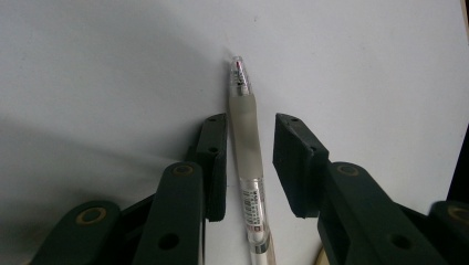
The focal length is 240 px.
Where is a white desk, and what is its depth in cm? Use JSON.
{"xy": [112, 66], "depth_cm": 7.9}
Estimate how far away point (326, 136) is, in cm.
16.3
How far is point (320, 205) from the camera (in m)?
0.080
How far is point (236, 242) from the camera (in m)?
0.126
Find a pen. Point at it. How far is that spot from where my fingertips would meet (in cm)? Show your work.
Where the fingertips would meet: pixel (255, 148), depth ~ 11.4 cm
Pen: pixel (247, 160), depth ~ 9.6 cm
Forward = object depth - fingertip depth = 9.6 - 11.4 = -1.8 cm
Right of the fingertips ~ -0.5 cm
Down from the fingertips ~ 0.4 cm
Total distance = sqrt(forward**2 + right**2 + down**2) = sqrt((-1.8)**2 + (-0.5)**2 + 0.4**2) = 1.9 cm
